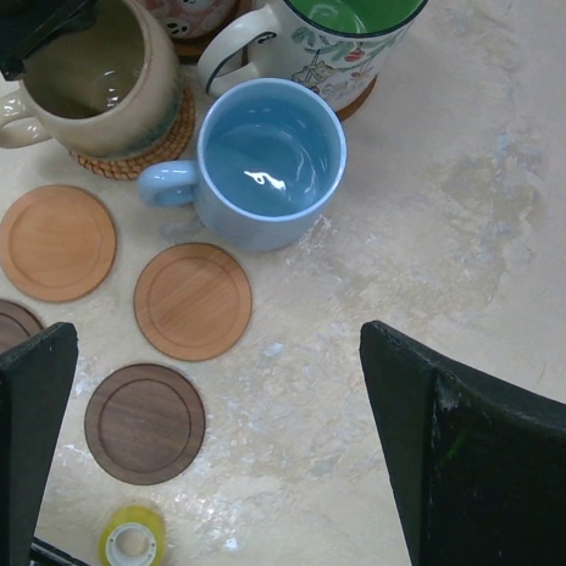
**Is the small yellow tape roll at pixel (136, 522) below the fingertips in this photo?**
Yes

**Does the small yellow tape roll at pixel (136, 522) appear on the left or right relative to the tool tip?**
Left

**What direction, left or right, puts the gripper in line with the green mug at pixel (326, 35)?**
Right

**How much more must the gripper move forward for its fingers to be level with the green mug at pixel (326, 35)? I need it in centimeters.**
19.3 cm

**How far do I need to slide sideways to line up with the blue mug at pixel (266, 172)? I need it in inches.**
Right by 1.4 in

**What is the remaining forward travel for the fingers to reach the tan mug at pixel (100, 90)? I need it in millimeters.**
255 mm

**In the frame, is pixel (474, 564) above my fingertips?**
No

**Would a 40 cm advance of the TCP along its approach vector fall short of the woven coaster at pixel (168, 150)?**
No

